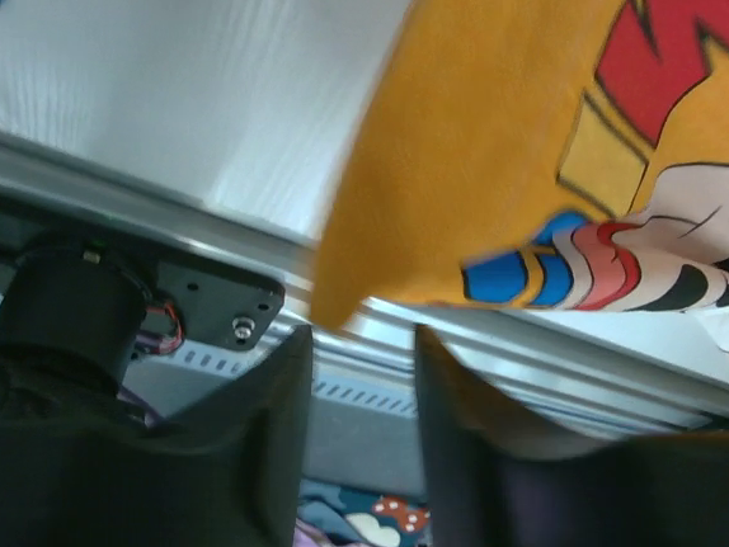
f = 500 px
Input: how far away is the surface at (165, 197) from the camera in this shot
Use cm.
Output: Roughly 23 cm from the viewpoint.
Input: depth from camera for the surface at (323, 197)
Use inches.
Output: 9 in from the camera.
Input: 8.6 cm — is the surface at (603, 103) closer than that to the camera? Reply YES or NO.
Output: NO
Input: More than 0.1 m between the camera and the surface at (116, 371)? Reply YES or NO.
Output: YES
